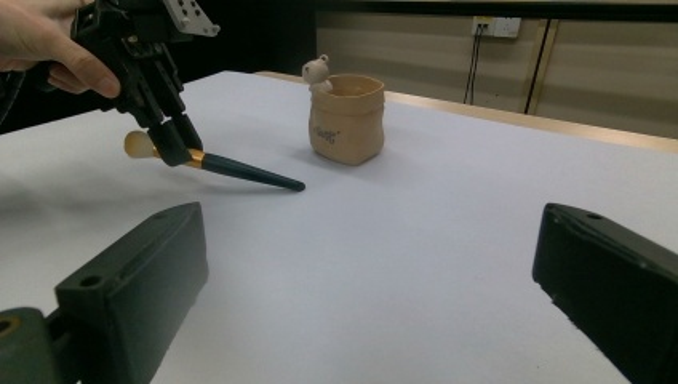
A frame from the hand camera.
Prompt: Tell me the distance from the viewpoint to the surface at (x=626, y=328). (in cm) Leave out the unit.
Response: 6.6

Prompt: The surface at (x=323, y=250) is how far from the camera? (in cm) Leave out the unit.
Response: 26.4

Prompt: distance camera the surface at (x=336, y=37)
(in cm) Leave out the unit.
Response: 175.4

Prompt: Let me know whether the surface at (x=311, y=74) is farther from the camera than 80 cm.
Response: No

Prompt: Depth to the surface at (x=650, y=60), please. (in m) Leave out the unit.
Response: 1.153

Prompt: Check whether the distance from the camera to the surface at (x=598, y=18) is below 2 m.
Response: Yes

